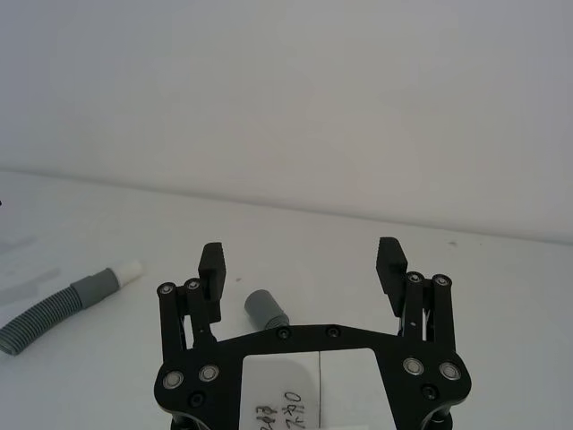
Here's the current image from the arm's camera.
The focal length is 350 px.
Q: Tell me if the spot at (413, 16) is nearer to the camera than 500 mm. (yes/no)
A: yes
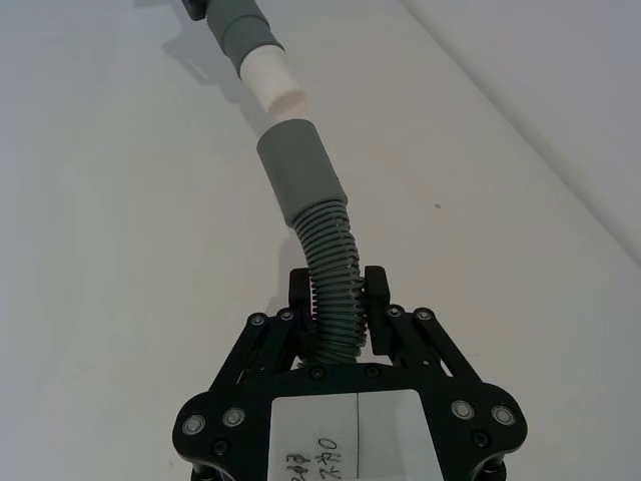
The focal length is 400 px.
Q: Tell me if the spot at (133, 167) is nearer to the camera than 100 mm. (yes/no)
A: no
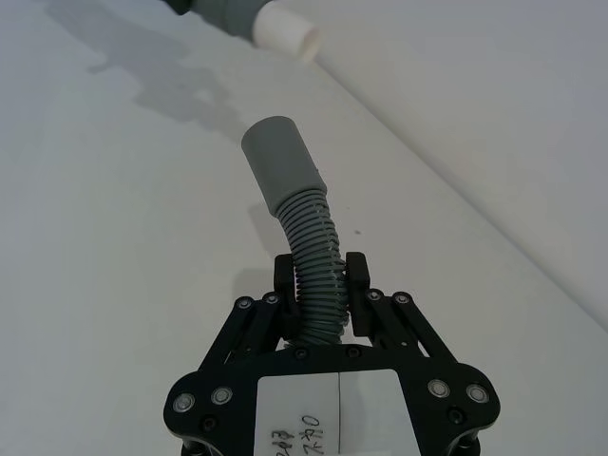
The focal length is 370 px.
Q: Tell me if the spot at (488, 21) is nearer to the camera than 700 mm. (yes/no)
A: yes
